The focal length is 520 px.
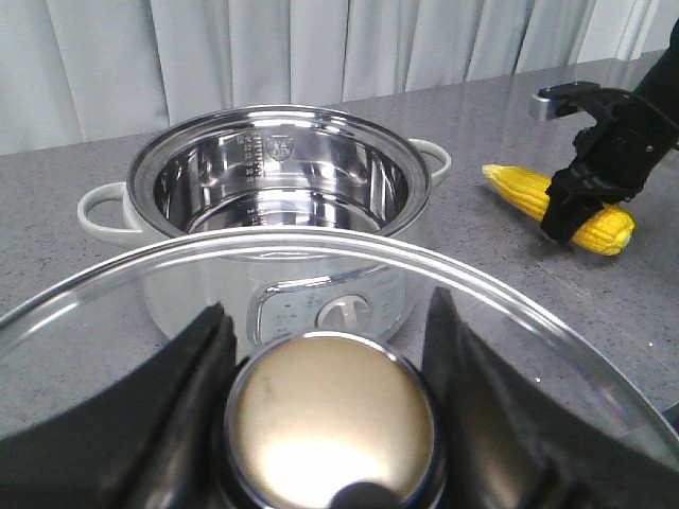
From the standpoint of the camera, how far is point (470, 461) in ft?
0.285

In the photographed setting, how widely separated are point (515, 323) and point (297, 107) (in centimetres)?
36.6

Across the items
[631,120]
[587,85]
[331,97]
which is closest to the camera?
[631,120]

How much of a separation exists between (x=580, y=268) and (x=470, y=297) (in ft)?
1.321

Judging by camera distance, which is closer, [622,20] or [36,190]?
[36,190]

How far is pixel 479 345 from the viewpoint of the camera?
0.329ft

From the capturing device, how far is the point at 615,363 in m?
0.440

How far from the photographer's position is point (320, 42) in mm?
792

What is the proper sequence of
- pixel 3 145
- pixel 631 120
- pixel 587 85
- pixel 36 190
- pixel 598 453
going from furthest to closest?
1. pixel 3 145
2. pixel 36 190
3. pixel 587 85
4. pixel 631 120
5. pixel 598 453

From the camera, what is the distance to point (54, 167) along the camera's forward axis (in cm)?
65.2

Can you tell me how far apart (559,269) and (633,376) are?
0.134 m

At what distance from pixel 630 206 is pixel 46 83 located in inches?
28.85

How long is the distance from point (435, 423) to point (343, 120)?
424 millimetres

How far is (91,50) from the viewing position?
0.645 metres

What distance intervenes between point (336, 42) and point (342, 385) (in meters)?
0.777

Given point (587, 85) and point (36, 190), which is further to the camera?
point (36, 190)

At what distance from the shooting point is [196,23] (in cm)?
68.5

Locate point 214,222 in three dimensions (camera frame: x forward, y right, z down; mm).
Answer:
(497, -120, -8)

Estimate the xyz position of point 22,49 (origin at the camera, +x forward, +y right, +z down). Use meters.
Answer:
(0.610, -0.369, -0.212)

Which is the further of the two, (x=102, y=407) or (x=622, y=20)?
(x=622, y=20)

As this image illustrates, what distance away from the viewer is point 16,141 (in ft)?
2.196

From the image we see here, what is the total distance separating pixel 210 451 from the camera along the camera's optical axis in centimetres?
9.0

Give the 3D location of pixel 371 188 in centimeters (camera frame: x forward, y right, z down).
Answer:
(48.3, 2.9, -4.0)
